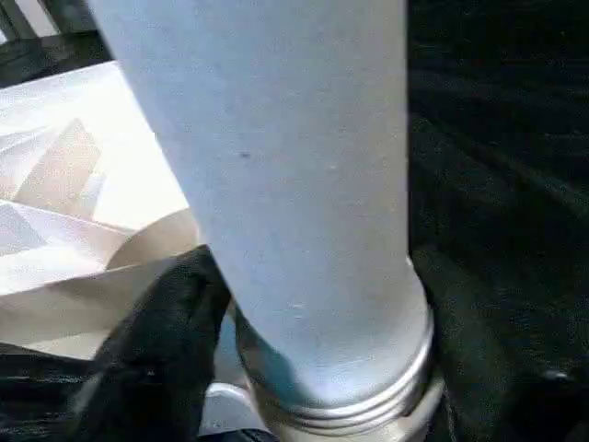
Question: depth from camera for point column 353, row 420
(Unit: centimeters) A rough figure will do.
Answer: The camera sees point column 353, row 420 at a depth of 8 cm.

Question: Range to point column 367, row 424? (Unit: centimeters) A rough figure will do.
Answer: In camera coordinates, point column 367, row 424 has a depth of 8 cm.

